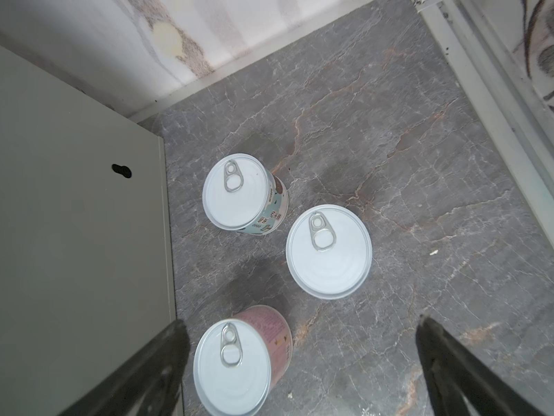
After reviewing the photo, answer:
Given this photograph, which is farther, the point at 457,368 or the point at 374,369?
the point at 374,369

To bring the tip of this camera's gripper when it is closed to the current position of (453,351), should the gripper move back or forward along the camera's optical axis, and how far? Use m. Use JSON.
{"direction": "back", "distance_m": 0.026}

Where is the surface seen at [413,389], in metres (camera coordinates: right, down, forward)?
(0.128, 0.158, 0.211)

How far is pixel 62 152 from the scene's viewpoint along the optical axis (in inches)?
9.70

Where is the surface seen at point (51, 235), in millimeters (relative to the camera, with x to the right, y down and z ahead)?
(-188, 21, 221)

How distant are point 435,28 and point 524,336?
1.081 ft

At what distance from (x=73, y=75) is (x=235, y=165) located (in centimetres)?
30.8

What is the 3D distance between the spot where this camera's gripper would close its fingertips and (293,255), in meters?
0.117

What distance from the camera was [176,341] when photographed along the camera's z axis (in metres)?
0.095

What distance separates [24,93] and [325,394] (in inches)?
15.09

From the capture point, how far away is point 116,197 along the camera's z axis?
0.284m

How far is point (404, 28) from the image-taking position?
0.892 ft

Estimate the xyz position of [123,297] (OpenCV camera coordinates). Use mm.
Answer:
(-155, 85, 261)

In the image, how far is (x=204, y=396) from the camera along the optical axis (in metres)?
0.220

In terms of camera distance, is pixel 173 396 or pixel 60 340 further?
pixel 60 340

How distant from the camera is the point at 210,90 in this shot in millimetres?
365

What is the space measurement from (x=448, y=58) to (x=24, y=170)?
43.8 cm

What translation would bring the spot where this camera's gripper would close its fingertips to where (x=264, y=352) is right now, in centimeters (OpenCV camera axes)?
(-1.9, 6.8, 11.1)

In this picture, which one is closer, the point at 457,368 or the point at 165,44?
the point at 457,368

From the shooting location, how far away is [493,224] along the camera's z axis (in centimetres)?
20.7

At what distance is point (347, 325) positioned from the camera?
240 millimetres

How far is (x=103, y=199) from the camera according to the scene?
27.0 centimetres

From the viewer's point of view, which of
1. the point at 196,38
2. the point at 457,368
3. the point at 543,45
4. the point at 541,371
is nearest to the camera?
the point at 457,368

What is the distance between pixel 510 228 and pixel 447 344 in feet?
0.698

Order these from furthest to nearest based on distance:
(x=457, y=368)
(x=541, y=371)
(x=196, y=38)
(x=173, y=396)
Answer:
1. (x=196, y=38)
2. (x=541, y=371)
3. (x=173, y=396)
4. (x=457, y=368)

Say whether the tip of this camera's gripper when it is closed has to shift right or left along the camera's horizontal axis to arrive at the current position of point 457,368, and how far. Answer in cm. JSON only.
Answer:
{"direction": "right", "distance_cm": 4.4}

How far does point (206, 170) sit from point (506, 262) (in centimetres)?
35.4
